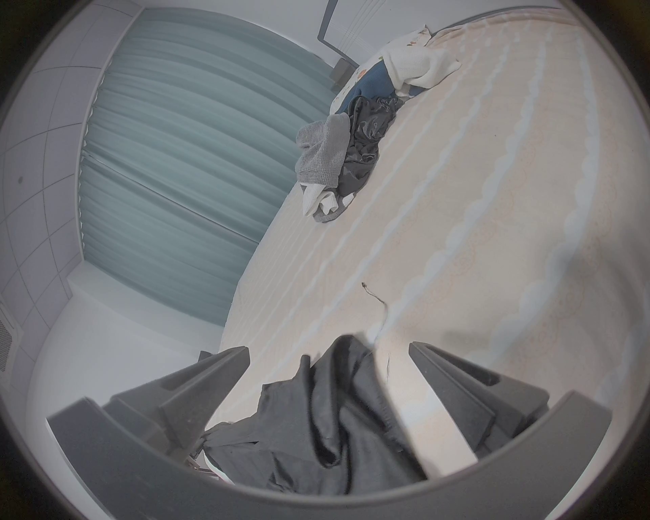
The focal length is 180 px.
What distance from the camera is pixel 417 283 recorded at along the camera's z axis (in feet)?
0.464

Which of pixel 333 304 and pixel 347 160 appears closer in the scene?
pixel 333 304

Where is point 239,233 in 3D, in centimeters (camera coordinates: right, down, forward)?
(-84.7, -26.9, 162.5)

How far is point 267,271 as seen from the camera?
2.177 feet

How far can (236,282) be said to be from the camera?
1954mm

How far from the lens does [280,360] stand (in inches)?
11.22

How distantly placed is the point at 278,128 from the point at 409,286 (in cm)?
155.7

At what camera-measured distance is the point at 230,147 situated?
1182mm

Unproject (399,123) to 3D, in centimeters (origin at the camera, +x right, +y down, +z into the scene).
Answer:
(15.1, -27.5, 28.1)

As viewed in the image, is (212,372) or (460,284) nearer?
(212,372)

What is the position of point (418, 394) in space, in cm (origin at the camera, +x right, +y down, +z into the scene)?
(6.7, 9.6, 9.7)

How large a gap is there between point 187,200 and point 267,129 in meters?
0.974

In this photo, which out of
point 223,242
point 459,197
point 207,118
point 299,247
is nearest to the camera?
point 459,197

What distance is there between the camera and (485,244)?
0.101 m

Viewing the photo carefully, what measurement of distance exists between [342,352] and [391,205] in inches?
7.25

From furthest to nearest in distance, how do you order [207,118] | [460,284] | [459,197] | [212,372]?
[207,118]
[459,197]
[460,284]
[212,372]

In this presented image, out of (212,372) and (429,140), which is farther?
(429,140)

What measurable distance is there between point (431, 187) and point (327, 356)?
0.215 m

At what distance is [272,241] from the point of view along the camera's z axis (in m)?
0.854

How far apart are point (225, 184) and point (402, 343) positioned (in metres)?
1.699

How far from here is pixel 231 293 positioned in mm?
2029

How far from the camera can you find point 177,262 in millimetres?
1649

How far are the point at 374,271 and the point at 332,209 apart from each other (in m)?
0.175
